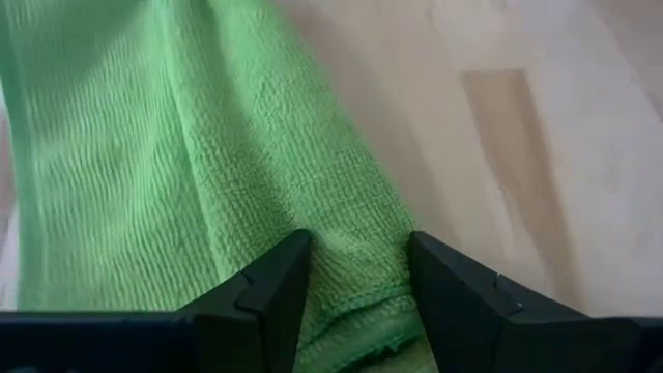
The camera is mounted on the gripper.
Q: In the image from the wrist camera, what shift lines the gripper up on the raised ridge @ (352, 271)? Reply in plain English.
A: 0.4 centimeters to the left and 0.2 centimeters down, then it's aligned.
